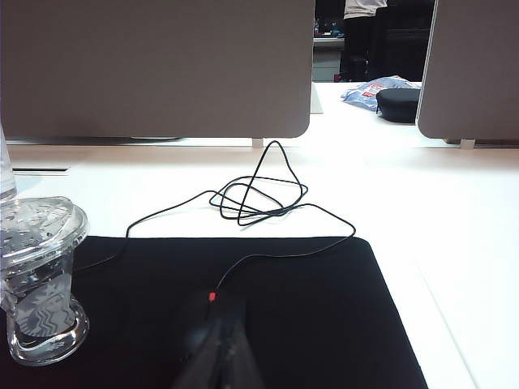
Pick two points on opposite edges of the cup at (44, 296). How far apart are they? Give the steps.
Actual span ~ 12.6 cm
Opposite edges: (44, 197), (44, 365)
Span in pixels = 365 - 197 = 168 px
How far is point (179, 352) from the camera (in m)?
0.26
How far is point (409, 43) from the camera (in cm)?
253.3
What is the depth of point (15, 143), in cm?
78.2
